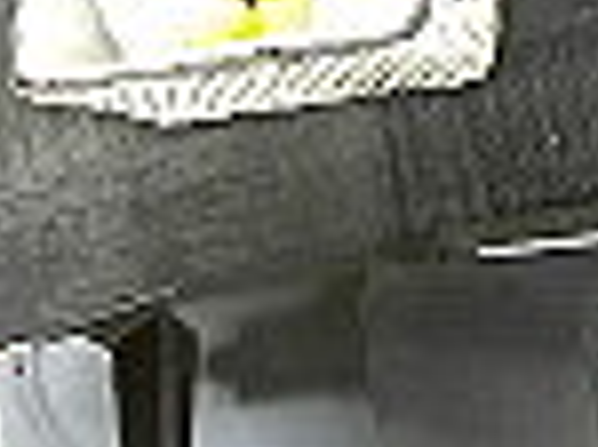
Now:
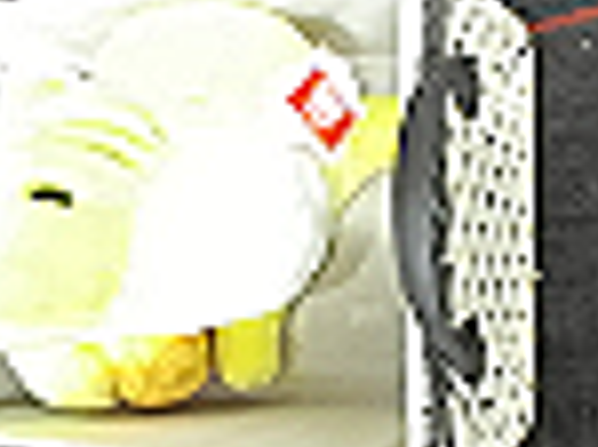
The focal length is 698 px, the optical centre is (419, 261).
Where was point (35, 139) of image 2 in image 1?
out of view
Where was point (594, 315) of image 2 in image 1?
out of view
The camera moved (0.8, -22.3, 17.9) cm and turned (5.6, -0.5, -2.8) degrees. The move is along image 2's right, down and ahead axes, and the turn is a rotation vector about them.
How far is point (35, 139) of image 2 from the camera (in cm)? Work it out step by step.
In image 1: out of view, so can't triangulate
Estimated depth ≈ 32.1 cm
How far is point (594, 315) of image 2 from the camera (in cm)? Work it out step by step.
In image 1: out of view, so can't triangulate
Estimated depth ≈ 45.4 cm
